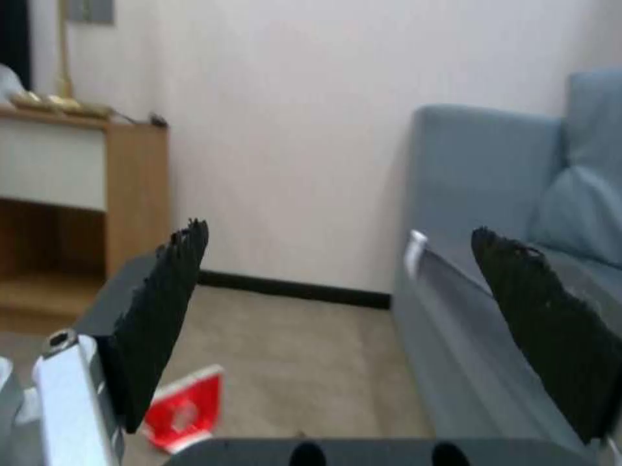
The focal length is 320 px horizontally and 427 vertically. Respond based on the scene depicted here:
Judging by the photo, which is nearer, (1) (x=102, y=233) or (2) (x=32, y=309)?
(2) (x=32, y=309)

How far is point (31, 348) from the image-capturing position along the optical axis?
78.4 cm

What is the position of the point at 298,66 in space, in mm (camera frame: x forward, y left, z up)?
(1108, 45, 440)

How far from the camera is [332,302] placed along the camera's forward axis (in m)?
1.225

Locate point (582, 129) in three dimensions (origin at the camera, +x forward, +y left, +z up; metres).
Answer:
(0.910, -0.793, 0.228)

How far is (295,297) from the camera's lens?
122.2 cm

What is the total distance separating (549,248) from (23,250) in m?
1.588

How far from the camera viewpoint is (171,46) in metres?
1.103

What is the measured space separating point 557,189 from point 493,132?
21.5 cm

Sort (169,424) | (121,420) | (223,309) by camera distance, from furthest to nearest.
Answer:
(223,309) > (169,424) > (121,420)

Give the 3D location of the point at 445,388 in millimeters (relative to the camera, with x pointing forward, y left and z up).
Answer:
(629, -271, -235)

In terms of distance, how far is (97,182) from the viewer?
0.763m

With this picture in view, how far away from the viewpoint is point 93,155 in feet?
2.462

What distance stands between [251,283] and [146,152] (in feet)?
1.656

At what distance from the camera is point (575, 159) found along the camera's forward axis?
0.913 metres

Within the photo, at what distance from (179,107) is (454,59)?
97.8 centimetres

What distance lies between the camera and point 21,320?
837 millimetres

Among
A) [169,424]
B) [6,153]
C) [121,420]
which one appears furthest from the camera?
[6,153]

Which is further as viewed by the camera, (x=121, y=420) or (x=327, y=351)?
(x=327, y=351)

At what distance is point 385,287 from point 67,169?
3.365 ft

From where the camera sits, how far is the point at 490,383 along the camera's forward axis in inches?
18.28

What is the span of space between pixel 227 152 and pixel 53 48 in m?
0.651

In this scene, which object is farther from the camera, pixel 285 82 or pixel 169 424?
pixel 285 82
